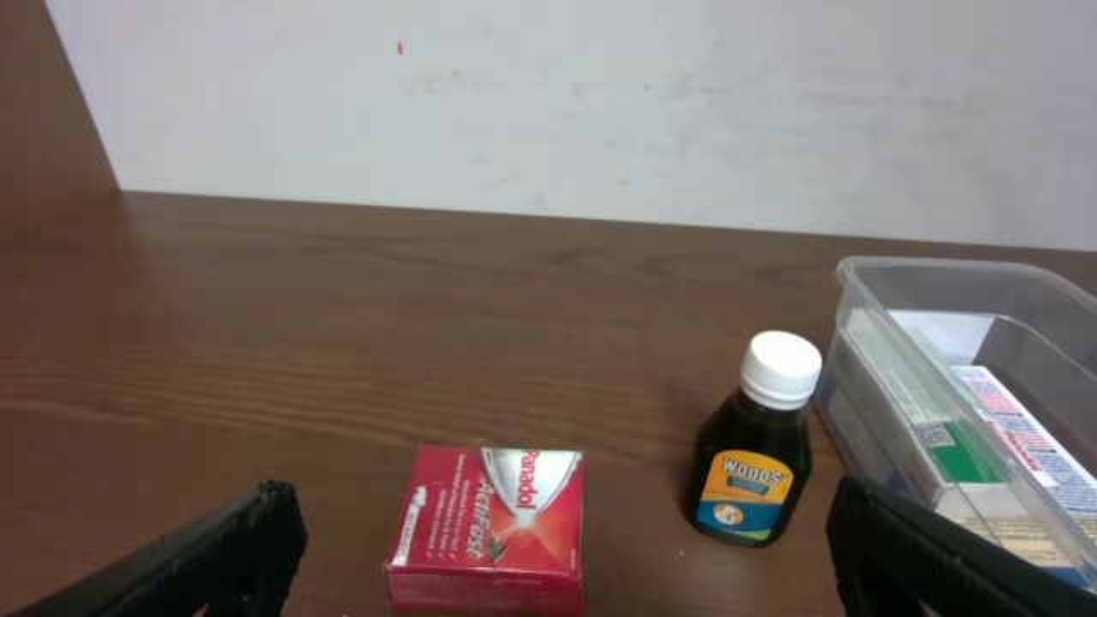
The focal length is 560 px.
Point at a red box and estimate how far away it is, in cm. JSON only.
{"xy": [485, 556], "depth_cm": 23.8}
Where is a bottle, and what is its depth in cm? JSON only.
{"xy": [751, 456], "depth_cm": 24.7}
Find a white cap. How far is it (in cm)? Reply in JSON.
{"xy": [782, 362], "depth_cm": 22.9}
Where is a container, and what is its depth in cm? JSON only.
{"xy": [931, 331], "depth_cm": 35.4}
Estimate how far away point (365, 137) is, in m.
0.595
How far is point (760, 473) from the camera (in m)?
0.251
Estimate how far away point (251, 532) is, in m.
0.080
